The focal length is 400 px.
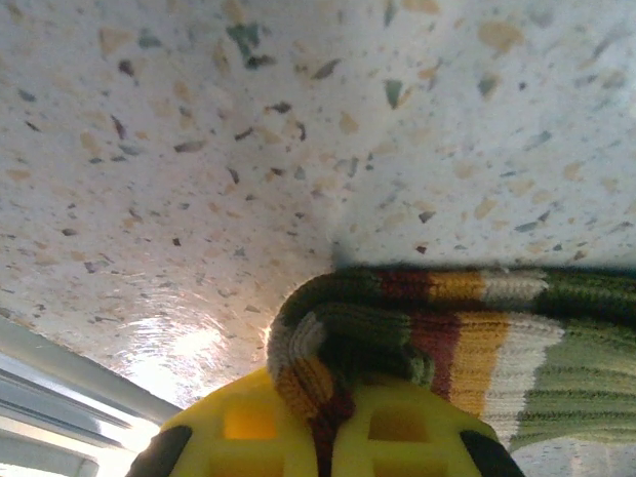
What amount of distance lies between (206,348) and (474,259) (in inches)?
2.85

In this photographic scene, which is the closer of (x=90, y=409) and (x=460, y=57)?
(x=460, y=57)

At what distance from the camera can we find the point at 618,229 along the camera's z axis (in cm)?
6.4

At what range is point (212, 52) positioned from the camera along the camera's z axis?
0.148ft

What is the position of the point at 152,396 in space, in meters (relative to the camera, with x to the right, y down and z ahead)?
(-0.059, 0.057, 0.143)

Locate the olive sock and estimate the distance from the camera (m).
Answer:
(483, 341), 0.081 m

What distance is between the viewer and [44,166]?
0.059 m

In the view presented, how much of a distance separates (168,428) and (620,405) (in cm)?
11.2

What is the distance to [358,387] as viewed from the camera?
0.076 meters

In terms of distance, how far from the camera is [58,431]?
0.187m

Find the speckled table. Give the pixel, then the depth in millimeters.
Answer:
[197, 145], 55 millimeters

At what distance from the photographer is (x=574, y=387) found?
0.313ft

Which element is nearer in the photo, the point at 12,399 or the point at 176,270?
the point at 176,270

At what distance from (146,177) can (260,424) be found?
4.6cm

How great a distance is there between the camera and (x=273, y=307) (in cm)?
8.8

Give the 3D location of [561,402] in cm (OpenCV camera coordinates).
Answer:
(6.2, 4.2, 10.1)

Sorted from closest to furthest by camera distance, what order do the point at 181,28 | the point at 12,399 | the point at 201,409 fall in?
the point at 181,28 < the point at 201,409 < the point at 12,399

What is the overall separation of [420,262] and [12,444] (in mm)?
214

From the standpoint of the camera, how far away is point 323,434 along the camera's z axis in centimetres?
6.1
